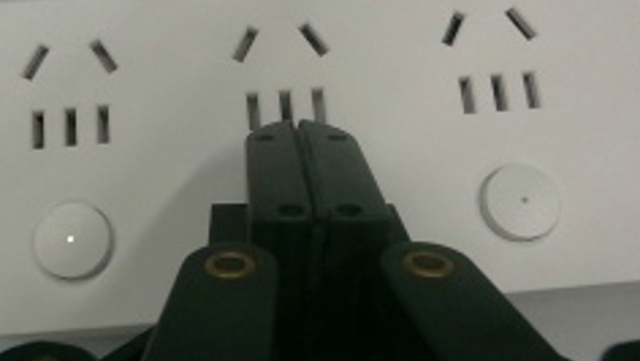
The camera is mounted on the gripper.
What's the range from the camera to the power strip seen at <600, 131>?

It's about 121 millimetres away.

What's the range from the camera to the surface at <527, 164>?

It's about 118 millimetres away.

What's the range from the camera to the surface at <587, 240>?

It's about 116 millimetres away.

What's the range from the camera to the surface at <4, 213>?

It's about 105 millimetres away.

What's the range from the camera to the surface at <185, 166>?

It's about 111 millimetres away.

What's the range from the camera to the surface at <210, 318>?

It's about 64 millimetres away.

